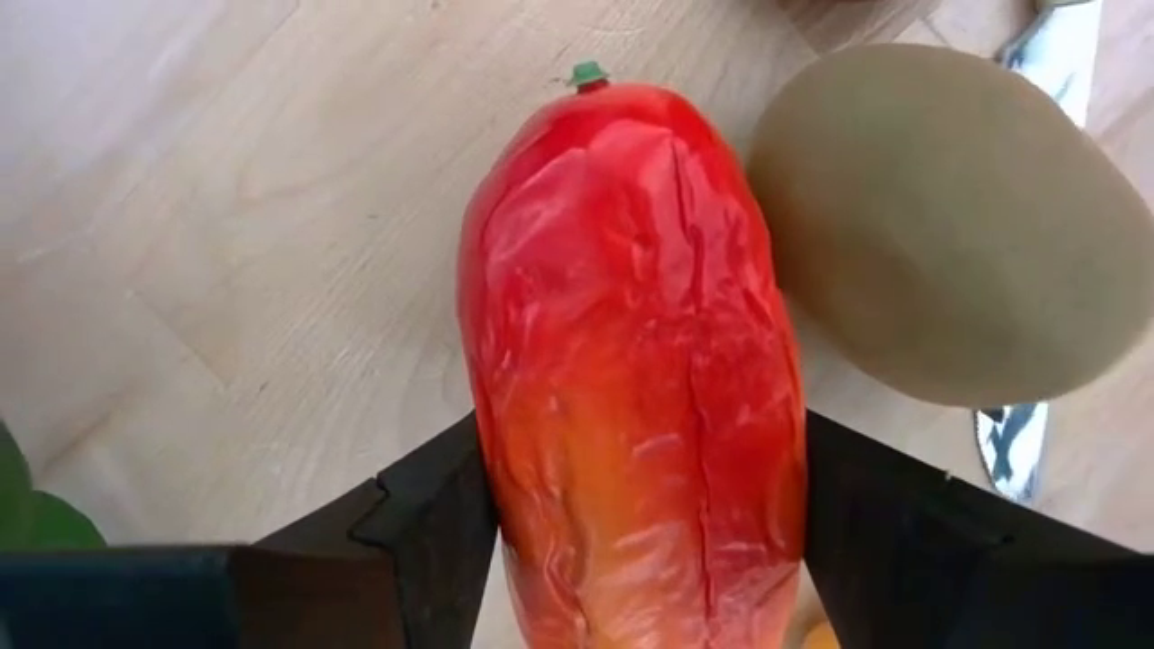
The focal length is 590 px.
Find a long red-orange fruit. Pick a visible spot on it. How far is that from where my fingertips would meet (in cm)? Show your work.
Where the fingertips would meet: at (635, 427), depth ≈ 10.9 cm
Long red-orange fruit: at (543, 543), depth ≈ 8.0 cm
Forward = object depth − fingertip depth = 8.0 − 10.9 = -2.9 cm
Right of the fingertips ≈ -1.5 cm
Down from the fingertips ≈ 1.1 cm
Total distance = √(forward² + right² + down²) = √((-2.9)² + (-1.5)² + 1.1²) = 3.4 cm
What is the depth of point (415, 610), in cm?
6.3
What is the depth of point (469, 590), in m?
0.08
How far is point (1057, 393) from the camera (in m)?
0.09
